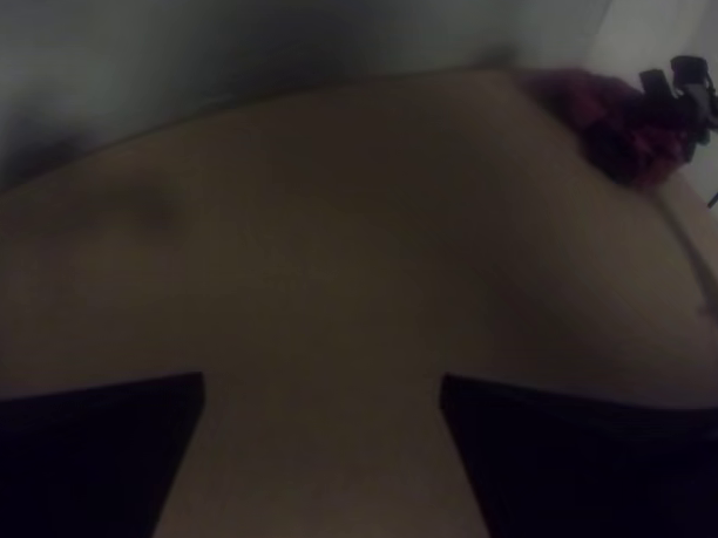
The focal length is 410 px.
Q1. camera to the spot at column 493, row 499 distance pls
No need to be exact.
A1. 0.08 m

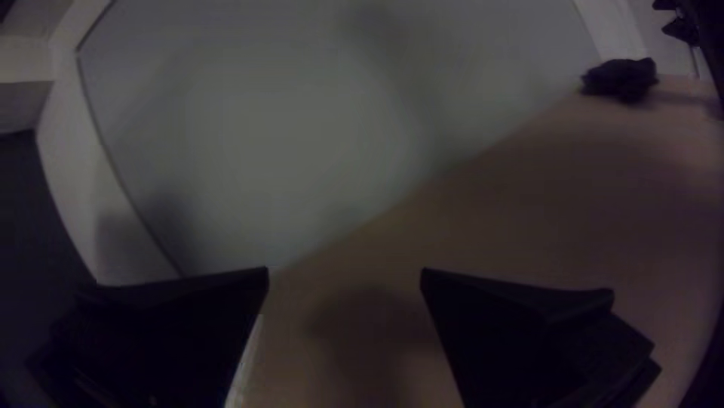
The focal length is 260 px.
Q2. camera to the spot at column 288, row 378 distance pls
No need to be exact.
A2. 0.27 m

